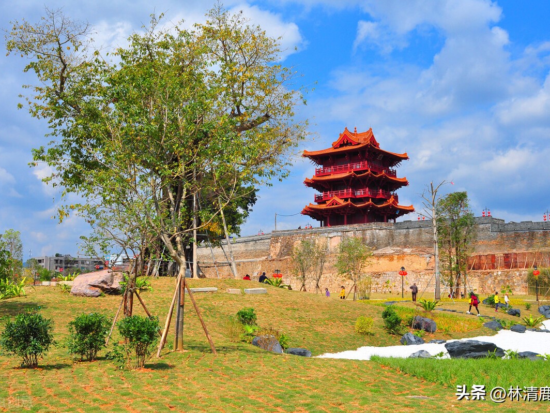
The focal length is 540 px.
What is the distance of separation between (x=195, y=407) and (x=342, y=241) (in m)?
37.8

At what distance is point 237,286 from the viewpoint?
77.6 feet

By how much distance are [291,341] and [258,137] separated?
22.0 ft

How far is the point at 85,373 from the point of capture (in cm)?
975

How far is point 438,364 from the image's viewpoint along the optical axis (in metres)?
10.8

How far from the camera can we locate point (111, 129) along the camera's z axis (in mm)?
13977

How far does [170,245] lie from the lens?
39.9 ft

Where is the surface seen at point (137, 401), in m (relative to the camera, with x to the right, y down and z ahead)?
(-2.01, 2.86, 7.91)

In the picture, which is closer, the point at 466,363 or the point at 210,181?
the point at 466,363

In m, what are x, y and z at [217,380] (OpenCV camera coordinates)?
(-1.02, 3.07, 9.49)

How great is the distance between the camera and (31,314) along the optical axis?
34.0 ft

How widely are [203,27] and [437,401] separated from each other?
21.2m

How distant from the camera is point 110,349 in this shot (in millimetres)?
12450

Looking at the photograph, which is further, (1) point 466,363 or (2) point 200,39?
(2) point 200,39

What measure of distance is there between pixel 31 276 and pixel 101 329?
40965mm

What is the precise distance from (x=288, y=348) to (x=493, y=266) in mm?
30864

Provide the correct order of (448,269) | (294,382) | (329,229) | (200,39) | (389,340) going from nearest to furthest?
(294,382) < (389,340) < (200,39) < (448,269) < (329,229)

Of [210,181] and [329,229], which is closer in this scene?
[210,181]

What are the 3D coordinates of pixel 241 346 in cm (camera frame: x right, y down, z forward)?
(-85, 357, 1374)

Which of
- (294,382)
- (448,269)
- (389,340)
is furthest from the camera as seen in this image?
(448,269)

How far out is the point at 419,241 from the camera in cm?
4694

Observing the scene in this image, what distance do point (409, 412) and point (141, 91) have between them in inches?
429

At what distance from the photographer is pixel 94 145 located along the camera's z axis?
23.8 meters
